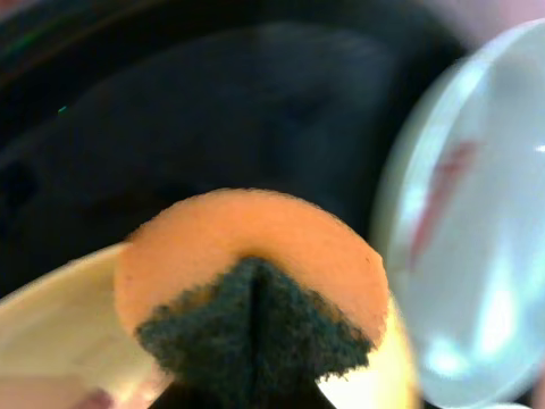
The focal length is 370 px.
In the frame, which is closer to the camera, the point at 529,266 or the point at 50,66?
the point at 50,66

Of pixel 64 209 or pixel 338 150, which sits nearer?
pixel 64 209

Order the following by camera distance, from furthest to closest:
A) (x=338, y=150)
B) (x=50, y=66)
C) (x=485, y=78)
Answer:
1. (x=485, y=78)
2. (x=338, y=150)
3. (x=50, y=66)

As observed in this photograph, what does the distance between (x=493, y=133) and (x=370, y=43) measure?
90 millimetres

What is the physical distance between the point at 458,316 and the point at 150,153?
18.3 centimetres

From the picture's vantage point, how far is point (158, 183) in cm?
9.1

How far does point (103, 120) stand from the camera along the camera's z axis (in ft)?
0.269

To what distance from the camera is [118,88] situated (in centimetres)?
8.4

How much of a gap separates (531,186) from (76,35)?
0.225 meters

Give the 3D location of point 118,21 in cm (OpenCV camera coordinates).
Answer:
(-3.6, -4.3, 8.4)

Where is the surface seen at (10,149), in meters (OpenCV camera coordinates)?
(-0.054, -0.011, 0.072)

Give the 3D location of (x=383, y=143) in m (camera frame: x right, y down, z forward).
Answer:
(0.044, -0.025, 0.153)

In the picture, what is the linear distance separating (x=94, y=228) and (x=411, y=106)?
0.137m

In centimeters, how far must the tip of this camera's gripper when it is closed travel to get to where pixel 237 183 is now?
4.2

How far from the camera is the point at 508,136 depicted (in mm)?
193

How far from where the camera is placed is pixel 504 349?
216 mm

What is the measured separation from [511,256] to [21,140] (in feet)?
0.764

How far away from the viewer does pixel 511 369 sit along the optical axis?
216 mm

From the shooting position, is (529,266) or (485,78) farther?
(529,266)

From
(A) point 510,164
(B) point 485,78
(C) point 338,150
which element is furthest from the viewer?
(A) point 510,164

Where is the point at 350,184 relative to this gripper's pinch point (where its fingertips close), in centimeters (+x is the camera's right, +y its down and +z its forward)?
(3.7, -4.1, 4.8)

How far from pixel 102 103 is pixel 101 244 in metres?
0.033

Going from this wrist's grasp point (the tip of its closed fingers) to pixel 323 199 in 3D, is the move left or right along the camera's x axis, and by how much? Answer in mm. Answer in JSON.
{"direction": "right", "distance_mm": 26}

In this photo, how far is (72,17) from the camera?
0.256ft

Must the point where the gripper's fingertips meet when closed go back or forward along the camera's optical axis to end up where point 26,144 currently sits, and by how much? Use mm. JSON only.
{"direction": "back", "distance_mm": 21}

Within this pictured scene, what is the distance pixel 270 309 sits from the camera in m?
0.065

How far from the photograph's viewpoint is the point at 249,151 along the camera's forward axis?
0.108 m
